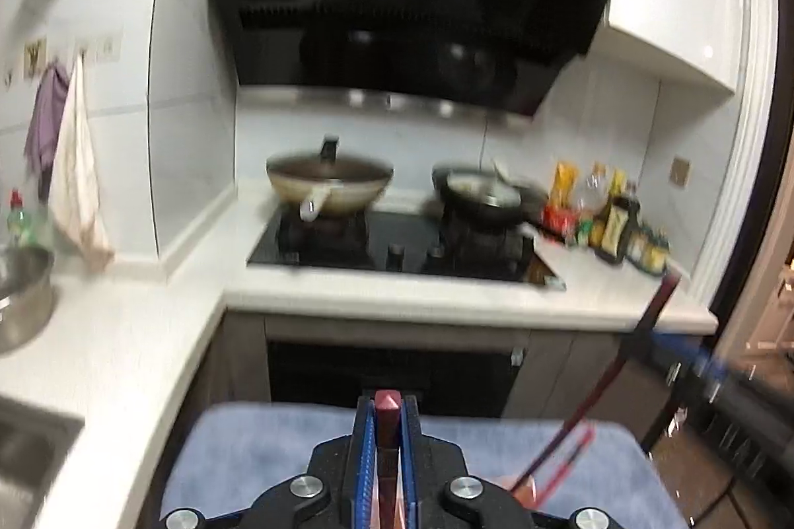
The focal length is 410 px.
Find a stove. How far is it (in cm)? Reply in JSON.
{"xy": [295, 244], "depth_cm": 95.3}
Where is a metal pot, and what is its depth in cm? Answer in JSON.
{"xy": [332, 184], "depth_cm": 87.9}
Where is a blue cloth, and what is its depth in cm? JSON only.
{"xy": [226, 465], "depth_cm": 48.5}
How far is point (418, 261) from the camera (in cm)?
96.8
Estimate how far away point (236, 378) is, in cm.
89.9
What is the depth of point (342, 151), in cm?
120.7
